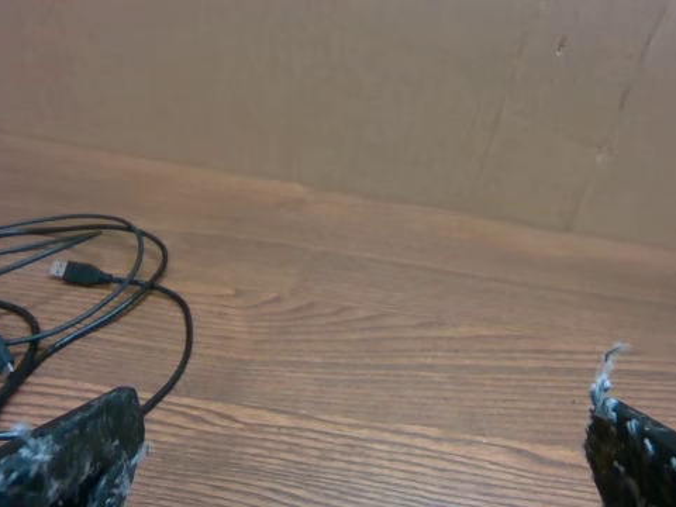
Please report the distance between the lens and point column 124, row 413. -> 91 mm
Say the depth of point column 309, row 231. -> 514 mm
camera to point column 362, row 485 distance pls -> 262 mm
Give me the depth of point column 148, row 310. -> 365 mm
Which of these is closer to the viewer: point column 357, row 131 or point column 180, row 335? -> point column 180, row 335
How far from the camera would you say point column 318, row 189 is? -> 620 mm
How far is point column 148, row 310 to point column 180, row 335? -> 39 mm
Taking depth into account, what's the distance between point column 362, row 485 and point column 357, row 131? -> 435 mm
